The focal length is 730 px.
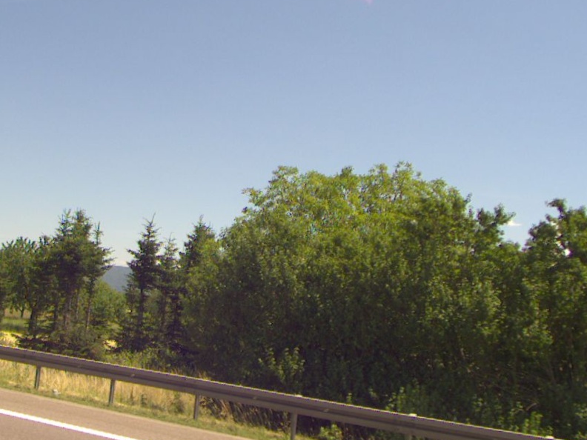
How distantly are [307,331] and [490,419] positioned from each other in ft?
14.0

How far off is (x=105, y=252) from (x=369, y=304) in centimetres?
1943

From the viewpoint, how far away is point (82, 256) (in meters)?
31.1

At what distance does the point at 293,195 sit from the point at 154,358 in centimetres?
1090

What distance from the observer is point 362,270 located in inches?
658

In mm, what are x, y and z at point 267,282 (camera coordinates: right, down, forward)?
(-581, 1334, 16468)

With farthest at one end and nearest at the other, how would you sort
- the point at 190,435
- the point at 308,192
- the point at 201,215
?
the point at 201,215 → the point at 308,192 → the point at 190,435

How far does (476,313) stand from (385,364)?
2.35 m

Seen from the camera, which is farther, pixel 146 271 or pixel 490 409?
pixel 146 271

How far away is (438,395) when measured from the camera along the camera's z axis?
14962mm

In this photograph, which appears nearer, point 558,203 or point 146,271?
point 558,203

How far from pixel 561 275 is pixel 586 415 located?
259 centimetres

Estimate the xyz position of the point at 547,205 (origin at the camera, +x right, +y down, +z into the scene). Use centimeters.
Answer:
(492, -20, 1591)

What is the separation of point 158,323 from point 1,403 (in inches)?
1065

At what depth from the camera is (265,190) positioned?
41745mm

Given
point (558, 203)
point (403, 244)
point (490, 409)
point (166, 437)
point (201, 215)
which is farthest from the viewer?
point (201, 215)

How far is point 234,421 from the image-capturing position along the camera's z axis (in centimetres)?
1510

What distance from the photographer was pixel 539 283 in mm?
17440

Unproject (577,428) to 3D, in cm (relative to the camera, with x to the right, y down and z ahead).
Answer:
(515, 373, 1426)

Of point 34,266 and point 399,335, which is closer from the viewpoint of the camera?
point 399,335

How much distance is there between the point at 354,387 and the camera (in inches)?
613

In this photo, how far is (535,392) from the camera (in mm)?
15039

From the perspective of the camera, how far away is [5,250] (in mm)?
59517
